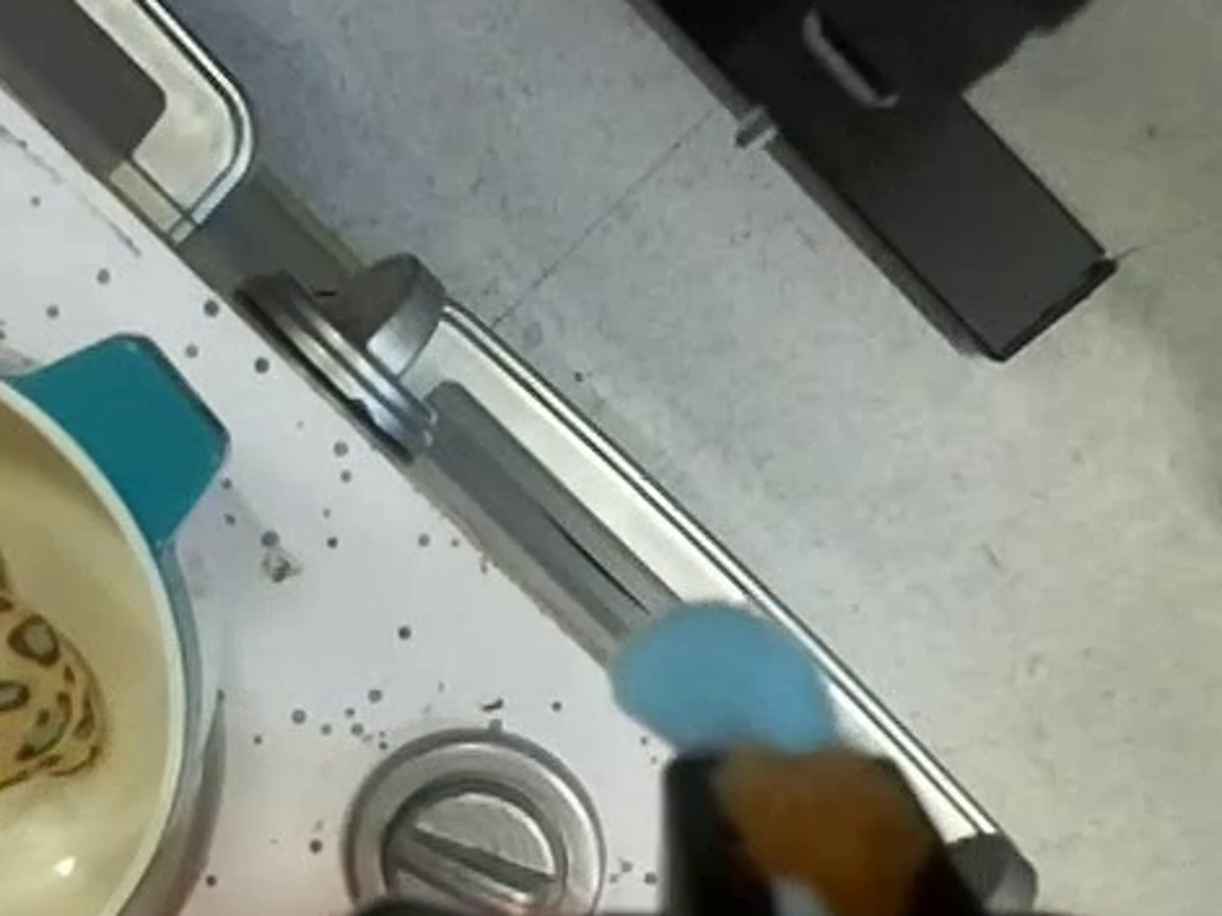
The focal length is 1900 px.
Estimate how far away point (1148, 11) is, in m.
0.90
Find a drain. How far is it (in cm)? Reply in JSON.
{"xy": [473, 816], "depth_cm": 38.2}
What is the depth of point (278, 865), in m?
0.40
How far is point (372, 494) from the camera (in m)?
0.38
